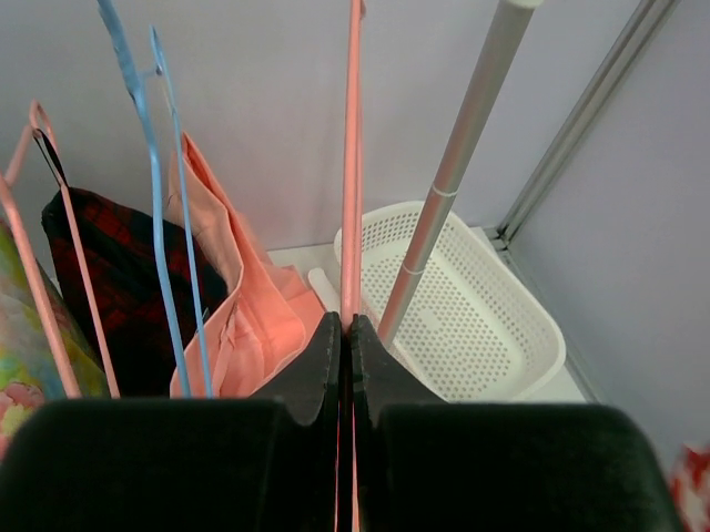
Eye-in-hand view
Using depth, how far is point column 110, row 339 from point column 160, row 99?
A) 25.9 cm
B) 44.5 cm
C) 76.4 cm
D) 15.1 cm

A) 25.9 cm

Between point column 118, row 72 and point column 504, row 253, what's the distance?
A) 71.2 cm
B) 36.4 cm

A) 71.2 cm

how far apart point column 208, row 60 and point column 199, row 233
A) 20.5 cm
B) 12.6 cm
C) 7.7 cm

A) 20.5 cm

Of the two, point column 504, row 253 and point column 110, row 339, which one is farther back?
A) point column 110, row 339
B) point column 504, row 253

B) point column 504, row 253

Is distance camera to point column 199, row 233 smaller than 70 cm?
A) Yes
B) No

A) Yes

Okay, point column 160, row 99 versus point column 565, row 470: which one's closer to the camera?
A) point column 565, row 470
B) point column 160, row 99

A) point column 565, row 470

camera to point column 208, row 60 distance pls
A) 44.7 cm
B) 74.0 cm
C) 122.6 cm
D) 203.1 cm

A) 44.7 cm

